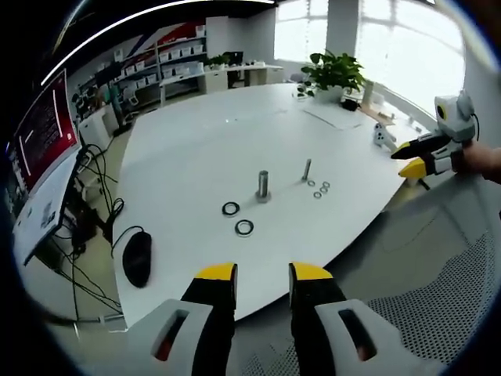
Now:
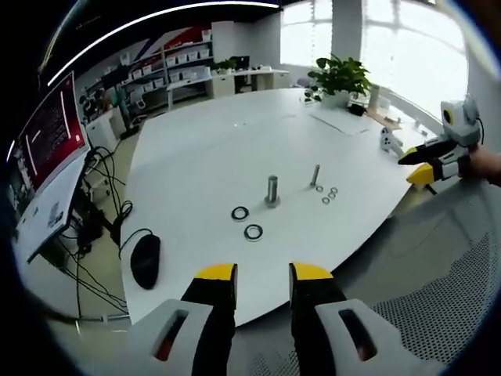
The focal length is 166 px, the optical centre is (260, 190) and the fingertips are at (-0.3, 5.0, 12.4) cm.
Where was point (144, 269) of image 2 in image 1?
[136, 267]
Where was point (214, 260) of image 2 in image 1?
[207, 258]
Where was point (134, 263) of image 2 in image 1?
[126, 261]
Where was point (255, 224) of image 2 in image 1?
[246, 219]
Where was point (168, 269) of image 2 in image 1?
[160, 266]
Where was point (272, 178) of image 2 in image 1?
[262, 173]
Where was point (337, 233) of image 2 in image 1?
[329, 228]
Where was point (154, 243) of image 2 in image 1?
[145, 240]
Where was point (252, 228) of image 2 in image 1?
[243, 223]
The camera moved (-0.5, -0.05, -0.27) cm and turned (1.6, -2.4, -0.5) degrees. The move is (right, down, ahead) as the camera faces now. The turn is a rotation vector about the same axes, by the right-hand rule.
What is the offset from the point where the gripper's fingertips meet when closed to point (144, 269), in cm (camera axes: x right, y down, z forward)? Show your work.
In image 1: (136, 267)
Lens distortion: too large to triangulate
Depth ≈ 21.6 cm
Right of the camera ≈ -20.5 cm
Down from the camera ≈ 14.0 cm
Offset = (right, down, depth) − fingertips = (-20.5, 14.0, 21.6) − (-0.3, 5.0, 12.4) = (-20.2, 9.0, 9.2) cm
Between the fingers? no
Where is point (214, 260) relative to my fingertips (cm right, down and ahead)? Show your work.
In image 1: (207, 258)
Lens distortion: small
Corrected for the turn = (207, 258) rotated by (-1.6, 2.4, 0.5) degrees = (213, 262)
Shift in y = 262 − 260 = 2 px, too small to triangulate
Depth ≈ 26.3 cm
Right of the camera ≈ -8.0 cm
Down from the camera ≈ 12.1 cm
Offset = (right, down, depth) − fingertips = (-8.0, 12.1, 26.3) − (-0.3, 5.0, 12.4) = (-7.7, 7.1, 13.9) cm
Between the fingers? no
